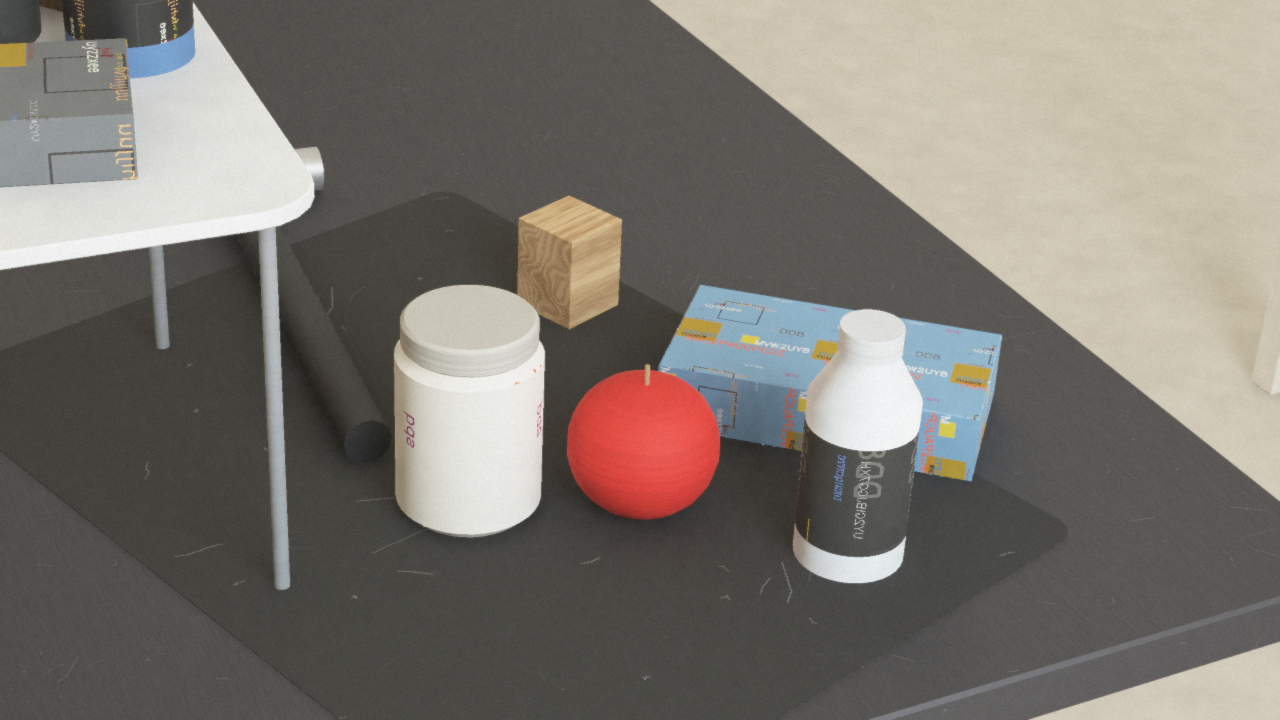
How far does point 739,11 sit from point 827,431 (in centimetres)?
245.7

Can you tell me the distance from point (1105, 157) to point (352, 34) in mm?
1653

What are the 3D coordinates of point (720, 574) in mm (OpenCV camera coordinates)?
(38, 102, 1094)

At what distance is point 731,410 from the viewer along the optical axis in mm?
1188

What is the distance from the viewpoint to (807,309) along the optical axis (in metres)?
1.241

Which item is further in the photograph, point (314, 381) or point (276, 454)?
point (314, 381)

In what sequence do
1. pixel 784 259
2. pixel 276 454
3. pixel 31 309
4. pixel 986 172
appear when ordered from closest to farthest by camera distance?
pixel 276 454 → pixel 31 309 → pixel 784 259 → pixel 986 172

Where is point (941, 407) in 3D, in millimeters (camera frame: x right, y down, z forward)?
(152, 24, 1161)

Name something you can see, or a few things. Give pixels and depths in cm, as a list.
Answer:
- box [792,343]: 120.9 cm
- jar [468,410]: 106.7 cm

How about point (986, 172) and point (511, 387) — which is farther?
point (986, 172)

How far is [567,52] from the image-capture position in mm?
1623

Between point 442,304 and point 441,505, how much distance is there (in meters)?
0.096

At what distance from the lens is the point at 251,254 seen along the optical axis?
51.53 inches

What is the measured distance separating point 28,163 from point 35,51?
7.3 cm

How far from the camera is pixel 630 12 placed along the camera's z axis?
5.551 feet

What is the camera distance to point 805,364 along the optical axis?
1191 millimetres

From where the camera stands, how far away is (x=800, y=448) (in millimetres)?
1188

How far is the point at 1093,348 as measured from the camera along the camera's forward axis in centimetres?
262.6
